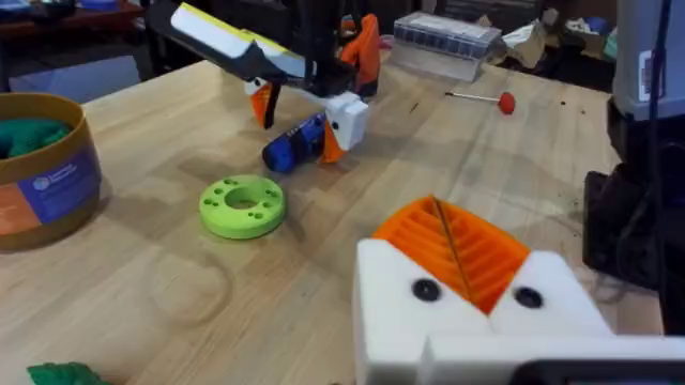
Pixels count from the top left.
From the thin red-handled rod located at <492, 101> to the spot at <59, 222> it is 69.2 centimeters.
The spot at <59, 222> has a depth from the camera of 35.9 centimeters.
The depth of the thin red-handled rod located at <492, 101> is 73.2 centimeters.
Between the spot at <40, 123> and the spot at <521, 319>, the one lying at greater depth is the spot at <40, 123>.
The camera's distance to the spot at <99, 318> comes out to 31.1 centimeters.
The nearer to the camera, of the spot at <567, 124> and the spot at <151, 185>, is the spot at <151, 185>.
